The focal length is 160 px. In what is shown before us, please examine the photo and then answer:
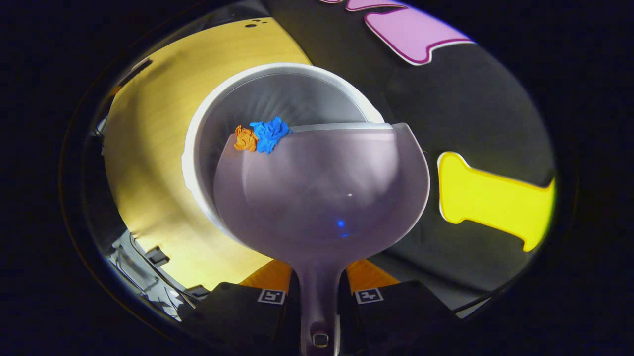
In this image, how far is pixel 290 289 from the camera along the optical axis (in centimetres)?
7.6

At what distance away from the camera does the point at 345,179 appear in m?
0.165

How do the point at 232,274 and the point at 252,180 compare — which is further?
the point at 232,274

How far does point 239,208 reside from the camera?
14.7cm

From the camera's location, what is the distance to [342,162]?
16.6cm

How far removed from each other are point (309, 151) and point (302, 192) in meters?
0.050

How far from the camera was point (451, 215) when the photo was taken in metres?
0.204

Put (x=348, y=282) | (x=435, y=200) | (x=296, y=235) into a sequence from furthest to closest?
(x=435, y=200) > (x=296, y=235) > (x=348, y=282)

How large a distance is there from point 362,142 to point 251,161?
0.413ft

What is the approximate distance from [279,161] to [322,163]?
46mm

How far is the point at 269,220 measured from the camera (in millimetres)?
155

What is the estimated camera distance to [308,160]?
0.167 metres

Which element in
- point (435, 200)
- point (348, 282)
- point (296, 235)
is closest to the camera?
point (348, 282)

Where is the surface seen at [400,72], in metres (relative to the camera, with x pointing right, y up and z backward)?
(0.128, 0.193, -0.163)

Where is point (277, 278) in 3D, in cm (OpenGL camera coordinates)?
(-2.8, -7.6, -8.8)

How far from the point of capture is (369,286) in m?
0.075

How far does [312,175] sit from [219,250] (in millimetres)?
333

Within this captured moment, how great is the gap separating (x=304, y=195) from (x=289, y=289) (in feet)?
0.354

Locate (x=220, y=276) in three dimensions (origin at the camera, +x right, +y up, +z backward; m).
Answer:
(-0.261, -0.285, -0.290)

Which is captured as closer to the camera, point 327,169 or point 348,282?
point 348,282

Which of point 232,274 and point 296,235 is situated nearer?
point 296,235

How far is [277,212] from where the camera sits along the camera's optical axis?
0.159 m

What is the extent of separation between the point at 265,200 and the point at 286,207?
0.024 meters
